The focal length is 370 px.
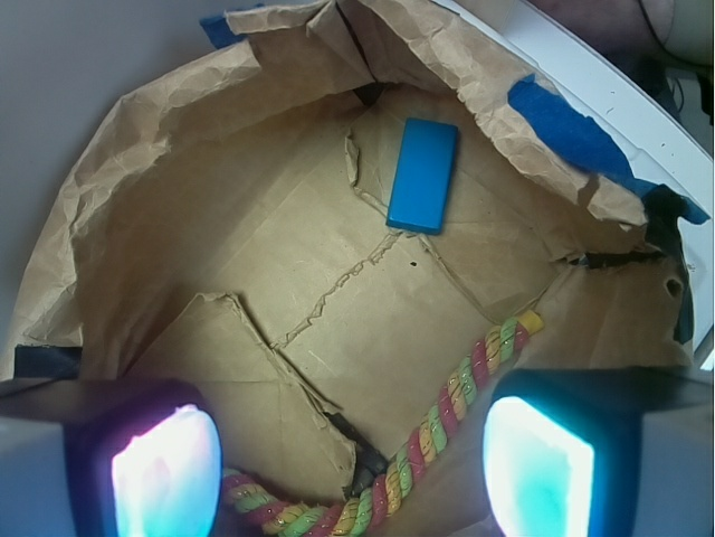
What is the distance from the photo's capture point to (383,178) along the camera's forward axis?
0.223m

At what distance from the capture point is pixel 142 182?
16.6 cm

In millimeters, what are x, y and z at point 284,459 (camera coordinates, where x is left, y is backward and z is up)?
(32, -212, -108)

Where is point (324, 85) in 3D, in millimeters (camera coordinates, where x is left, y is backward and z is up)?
(7, -172, 89)

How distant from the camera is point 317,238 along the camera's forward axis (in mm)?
224

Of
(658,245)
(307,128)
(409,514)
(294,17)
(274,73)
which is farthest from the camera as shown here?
(307,128)

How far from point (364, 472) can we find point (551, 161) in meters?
0.177

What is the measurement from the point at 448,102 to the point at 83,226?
201 millimetres

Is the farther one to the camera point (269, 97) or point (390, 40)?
point (269, 97)

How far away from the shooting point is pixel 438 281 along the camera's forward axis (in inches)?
8.44

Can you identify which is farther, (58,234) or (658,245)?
(58,234)

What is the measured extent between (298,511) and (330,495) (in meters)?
0.022

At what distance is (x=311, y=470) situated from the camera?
0.209m

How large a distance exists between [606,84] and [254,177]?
234mm

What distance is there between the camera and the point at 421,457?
0.638ft

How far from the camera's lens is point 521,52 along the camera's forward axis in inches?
8.83

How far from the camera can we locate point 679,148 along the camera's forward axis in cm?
21.3

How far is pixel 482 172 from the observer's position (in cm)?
21.7

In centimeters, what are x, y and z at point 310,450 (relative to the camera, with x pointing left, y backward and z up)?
(1.7, -21.0, -10.2)

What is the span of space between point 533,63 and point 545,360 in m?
0.183

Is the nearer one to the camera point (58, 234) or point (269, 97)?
point (58, 234)

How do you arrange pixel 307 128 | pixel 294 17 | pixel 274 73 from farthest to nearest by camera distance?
pixel 307 128 → pixel 274 73 → pixel 294 17

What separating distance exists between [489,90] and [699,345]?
0.691ft
